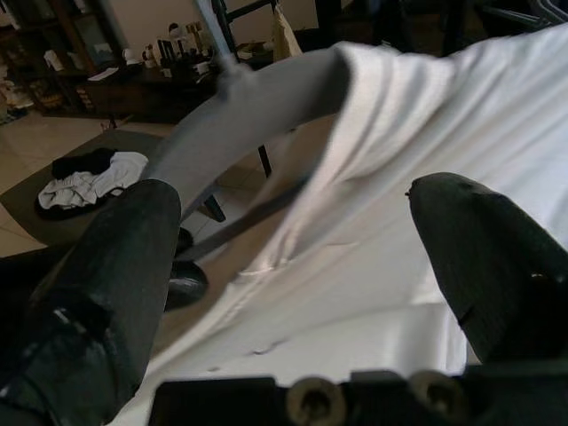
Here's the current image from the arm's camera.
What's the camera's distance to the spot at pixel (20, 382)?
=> about 0.051 m
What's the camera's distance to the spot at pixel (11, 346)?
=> about 0.053 m
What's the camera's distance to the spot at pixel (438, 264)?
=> about 0.090 m
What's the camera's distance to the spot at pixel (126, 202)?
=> about 0.084 m
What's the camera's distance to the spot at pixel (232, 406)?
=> about 0.046 m
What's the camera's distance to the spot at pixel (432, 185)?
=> about 0.100 m
